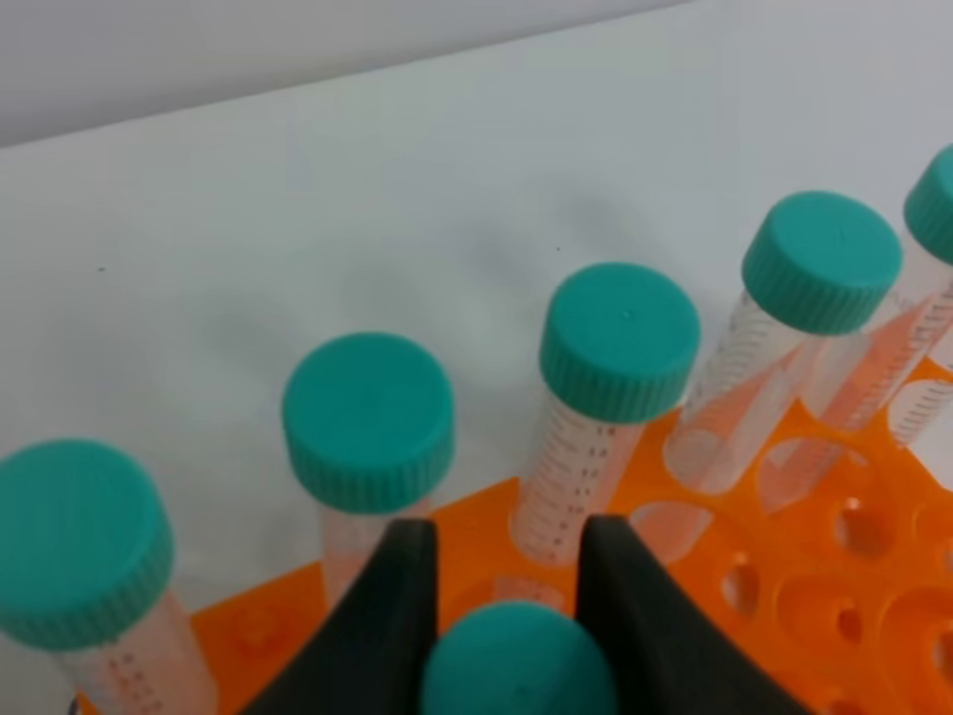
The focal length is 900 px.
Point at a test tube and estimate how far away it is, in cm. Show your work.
Pixel: (515, 662)
Edge pixels: (429, 658), (603, 658)
Size in pixels = 603 - 429 = 174 px
True size ~ 1.9 cm
Depth = focal length * true size / size in pixels = 900 * 1.9 / 174 = 9.8 cm
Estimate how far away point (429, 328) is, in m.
0.268
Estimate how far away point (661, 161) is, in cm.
32.3
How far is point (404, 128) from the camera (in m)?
0.322
